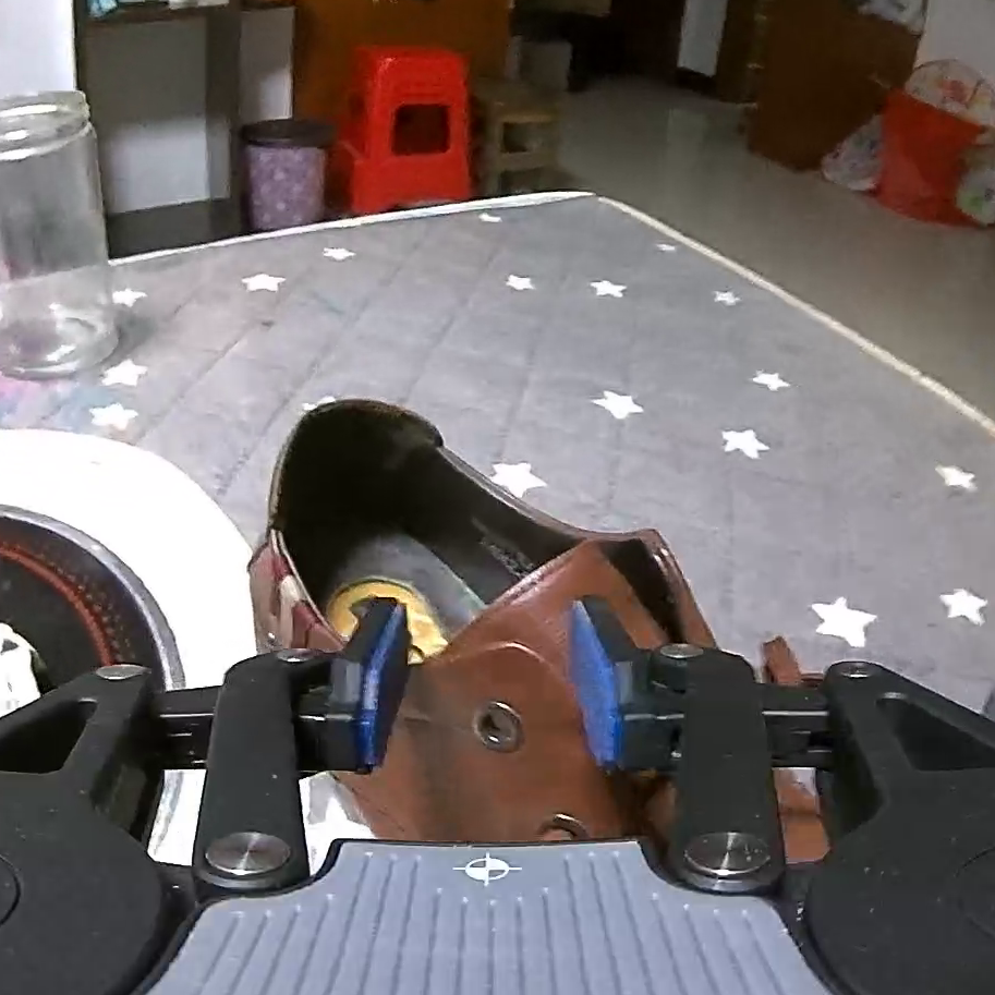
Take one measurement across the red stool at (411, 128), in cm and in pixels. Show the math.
True size ≈ 35.5 cm
Edge pixels: (342, 130), (469, 128)
Apparent size = √((469 − 342)² + (130 − 128)²) = 127 px
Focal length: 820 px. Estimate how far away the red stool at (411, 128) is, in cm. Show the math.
Distance from the camera = focal length × true size ÷ apparent size = 820 × 35.5 ÷ 127 = 229.2 cm
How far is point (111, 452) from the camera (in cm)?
33.7
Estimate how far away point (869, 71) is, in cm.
331.2
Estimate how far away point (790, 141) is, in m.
3.463
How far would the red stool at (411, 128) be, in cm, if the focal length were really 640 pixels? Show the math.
Distance from the camera = focal length × true size ÷ apparent size = 640 × 35.5 ÷ 127 = 178.9 cm
